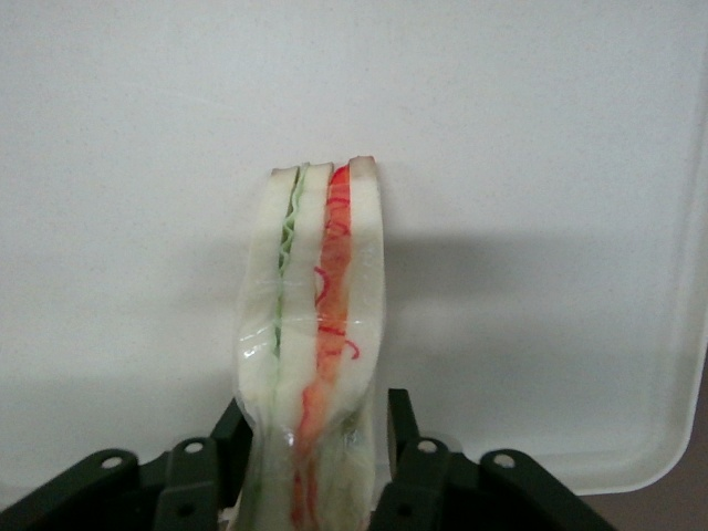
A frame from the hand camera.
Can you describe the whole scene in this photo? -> A wrapped sandwich made with white bread is seen above a pale, smooth surface with a rounded corner, such as a tray. Two black gripper fingers reach in from the bottom edge, on either side of its lower end. A small area of brownish surface shows at the lower right.
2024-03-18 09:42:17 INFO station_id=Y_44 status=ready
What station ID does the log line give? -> Y_44
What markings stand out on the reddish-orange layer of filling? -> It has thin, curly, brighter red lines on it.
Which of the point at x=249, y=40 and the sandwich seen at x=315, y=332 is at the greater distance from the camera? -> point at x=249, y=40
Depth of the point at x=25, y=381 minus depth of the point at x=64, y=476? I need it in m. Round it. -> 0.10
